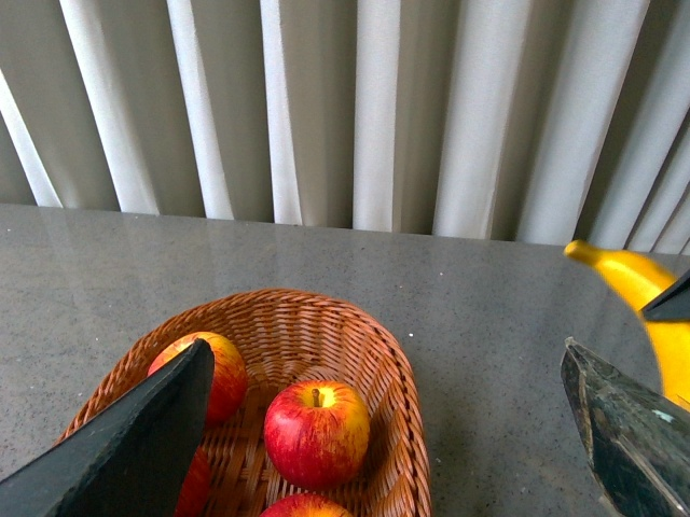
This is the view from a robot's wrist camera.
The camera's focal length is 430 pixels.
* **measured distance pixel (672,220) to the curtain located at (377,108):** 44.7 cm
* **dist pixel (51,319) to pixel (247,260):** 24.1 cm
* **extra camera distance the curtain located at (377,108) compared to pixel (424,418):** 18.4 cm
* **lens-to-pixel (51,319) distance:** 48.9 cm
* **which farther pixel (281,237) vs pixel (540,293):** pixel (281,237)
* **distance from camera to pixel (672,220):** 60.6 cm
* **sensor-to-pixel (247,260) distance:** 60.3 cm
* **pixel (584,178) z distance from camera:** 58.9 cm
